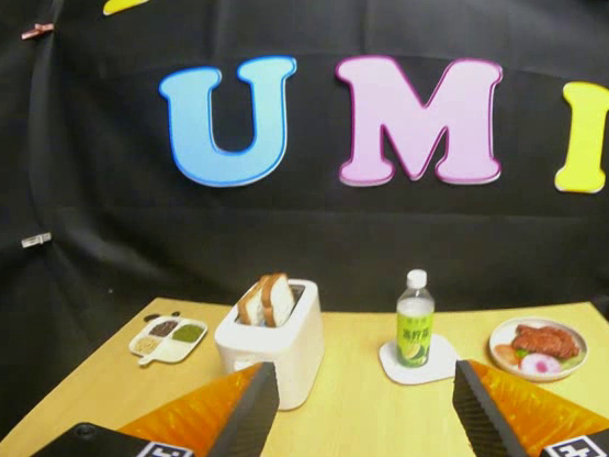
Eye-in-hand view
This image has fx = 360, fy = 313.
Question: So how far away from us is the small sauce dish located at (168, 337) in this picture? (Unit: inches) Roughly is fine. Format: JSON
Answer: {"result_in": 29}

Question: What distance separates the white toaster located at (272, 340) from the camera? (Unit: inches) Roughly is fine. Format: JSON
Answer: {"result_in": 19}

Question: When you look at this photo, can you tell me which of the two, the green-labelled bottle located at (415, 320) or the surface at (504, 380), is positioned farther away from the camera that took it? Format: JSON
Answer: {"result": "green-labelled bottle located at (415, 320)"}

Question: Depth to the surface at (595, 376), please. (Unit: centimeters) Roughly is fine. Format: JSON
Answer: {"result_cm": 43}

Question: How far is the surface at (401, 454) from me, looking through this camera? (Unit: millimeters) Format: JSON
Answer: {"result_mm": 382}

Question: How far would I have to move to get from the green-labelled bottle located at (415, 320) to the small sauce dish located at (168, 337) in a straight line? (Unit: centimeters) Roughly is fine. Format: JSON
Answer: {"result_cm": 53}

